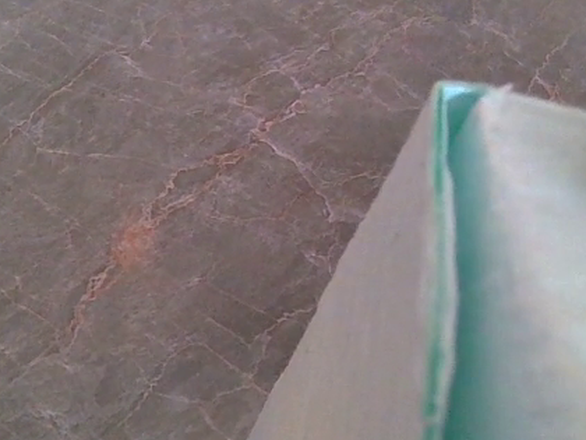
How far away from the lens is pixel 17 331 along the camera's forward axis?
0.417 ft

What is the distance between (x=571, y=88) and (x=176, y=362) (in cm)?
21.8

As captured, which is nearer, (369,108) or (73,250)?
(73,250)

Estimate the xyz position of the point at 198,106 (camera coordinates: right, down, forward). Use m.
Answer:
(-0.033, -0.039, 0.193)

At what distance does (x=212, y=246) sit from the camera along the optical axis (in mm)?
156

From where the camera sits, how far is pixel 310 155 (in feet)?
0.62

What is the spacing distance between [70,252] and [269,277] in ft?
0.18

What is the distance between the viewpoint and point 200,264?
152mm

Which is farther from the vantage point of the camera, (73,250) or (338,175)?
(338,175)

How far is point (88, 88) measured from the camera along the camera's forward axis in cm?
18.6

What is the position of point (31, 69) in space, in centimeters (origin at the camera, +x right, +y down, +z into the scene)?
(-9.0, -5.2, 18.6)

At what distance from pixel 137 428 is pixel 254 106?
0.394 ft

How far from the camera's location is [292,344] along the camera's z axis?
142mm

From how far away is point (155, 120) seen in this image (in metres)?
0.18

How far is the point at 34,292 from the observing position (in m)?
0.14

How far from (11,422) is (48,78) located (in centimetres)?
11.8

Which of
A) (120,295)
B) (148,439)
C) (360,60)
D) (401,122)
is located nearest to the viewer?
(148,439)

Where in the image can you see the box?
(546,380)
